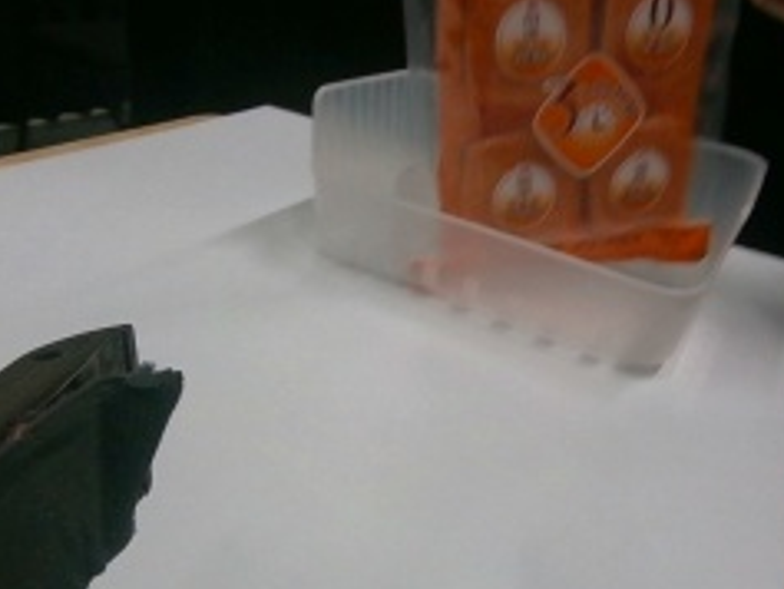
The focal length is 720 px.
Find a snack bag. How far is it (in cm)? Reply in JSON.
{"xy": [557, 24], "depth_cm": 35.2}
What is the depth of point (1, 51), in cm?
219.5
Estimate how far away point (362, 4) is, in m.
1.328
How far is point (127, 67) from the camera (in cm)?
155.5
